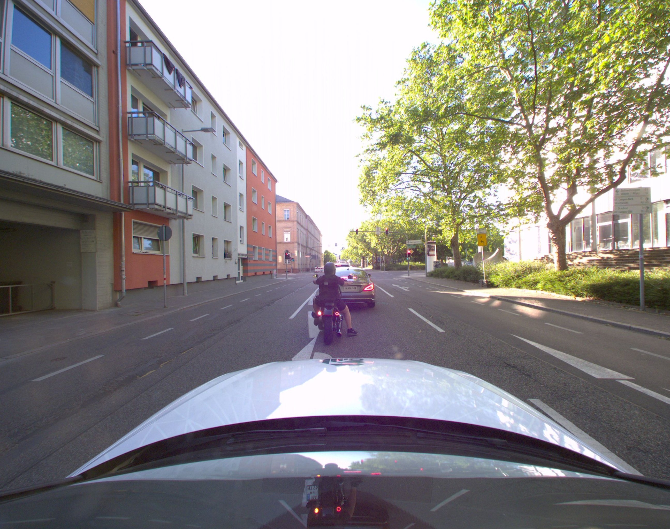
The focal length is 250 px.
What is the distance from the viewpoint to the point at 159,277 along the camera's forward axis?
11.5m

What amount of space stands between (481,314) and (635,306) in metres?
4.70

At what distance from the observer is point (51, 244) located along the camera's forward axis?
29.9 feet

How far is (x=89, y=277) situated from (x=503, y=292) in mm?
17047

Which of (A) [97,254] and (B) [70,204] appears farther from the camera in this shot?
(A) [97,254]

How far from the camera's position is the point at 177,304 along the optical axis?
33.8 feet

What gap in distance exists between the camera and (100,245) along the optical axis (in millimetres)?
9016

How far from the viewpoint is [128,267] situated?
9964mm

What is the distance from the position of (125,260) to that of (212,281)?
7.03 metres

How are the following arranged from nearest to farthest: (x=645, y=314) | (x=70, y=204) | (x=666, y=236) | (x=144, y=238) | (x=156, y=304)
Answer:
(x=645, y=314) → (x=70, y=204) → (x=156, y=304) → (x=144, y=238) → (x=666, y=236)

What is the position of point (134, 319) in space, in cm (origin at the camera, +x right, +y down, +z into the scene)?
(-650, 175, 794)

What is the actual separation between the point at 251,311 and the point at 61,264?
7152 millimetres

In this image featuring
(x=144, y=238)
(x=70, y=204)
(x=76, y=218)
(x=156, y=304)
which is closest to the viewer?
(x=70, y=204)

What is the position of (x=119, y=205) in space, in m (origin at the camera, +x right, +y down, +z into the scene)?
(-7.62, -1.97, 8.67)

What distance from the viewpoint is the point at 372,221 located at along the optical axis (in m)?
53.3

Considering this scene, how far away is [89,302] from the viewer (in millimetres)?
8859

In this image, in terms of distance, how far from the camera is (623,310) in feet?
23.8

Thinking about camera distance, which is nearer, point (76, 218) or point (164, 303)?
point (76, 218)

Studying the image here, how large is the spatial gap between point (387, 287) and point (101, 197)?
570 inches

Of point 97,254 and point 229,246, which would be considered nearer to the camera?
point 97,254

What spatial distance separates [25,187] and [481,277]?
1947cm

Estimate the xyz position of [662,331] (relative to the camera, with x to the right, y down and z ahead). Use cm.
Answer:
(686, 144, 532)

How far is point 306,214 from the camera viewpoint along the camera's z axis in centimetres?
5960
